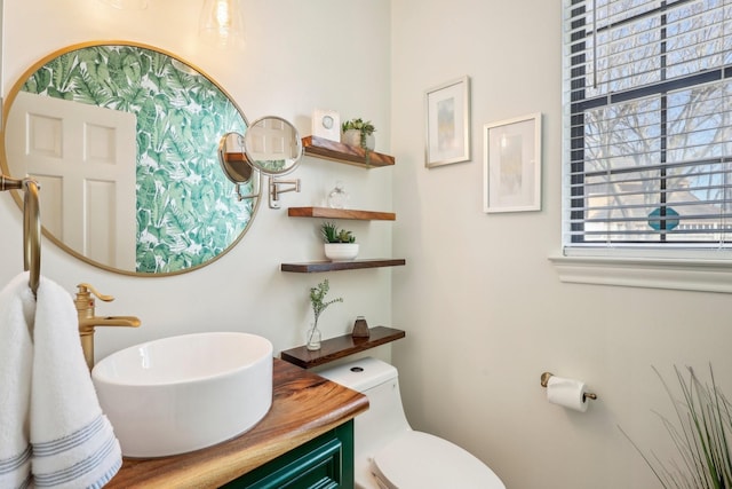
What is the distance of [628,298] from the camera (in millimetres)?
1214

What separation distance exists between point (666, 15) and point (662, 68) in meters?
0.19

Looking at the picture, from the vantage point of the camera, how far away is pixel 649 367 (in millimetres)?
1181

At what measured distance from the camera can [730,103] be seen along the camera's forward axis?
1070 millimetres

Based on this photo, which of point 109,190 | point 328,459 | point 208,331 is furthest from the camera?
point 208,331

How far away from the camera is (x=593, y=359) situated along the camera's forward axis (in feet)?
4.22

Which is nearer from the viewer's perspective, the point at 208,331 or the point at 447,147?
the point at 208,331

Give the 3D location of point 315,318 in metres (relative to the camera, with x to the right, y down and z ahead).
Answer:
(-0.22, 0.32, 1.54)

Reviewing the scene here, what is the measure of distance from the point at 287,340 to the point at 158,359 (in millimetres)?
520

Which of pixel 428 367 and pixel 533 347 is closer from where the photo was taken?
pixel 533 347

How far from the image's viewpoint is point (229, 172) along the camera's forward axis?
1273 millimetres

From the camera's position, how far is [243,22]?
1210 millimetres

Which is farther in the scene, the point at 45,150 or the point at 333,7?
the point at 333,7

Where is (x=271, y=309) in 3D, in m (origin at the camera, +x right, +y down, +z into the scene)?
(-0.37, 0.25, 1.40)

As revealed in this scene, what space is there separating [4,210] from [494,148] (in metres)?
1.59

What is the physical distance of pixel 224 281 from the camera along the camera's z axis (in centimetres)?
126

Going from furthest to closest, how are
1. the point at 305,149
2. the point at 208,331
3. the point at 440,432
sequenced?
1. the point at 440,432
2. the point at 305,149
3. the point at 208,331

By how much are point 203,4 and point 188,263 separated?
0.87m

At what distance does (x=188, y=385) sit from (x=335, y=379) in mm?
853

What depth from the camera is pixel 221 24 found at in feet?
3.78

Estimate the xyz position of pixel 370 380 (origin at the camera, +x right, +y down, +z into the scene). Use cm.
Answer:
(2, 56, 148)

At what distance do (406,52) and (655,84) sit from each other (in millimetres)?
1091

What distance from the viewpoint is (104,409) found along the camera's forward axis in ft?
2.27
